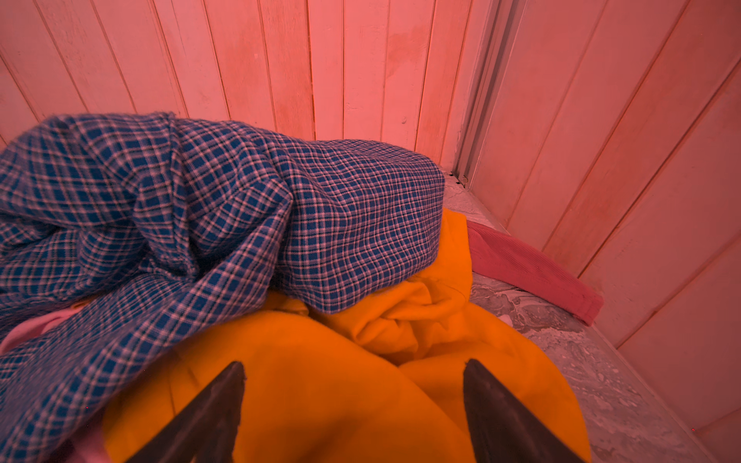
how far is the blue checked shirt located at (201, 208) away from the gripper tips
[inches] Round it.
3
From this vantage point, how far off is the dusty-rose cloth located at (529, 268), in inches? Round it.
10
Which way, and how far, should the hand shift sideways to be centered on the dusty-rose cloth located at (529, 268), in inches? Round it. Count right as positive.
7
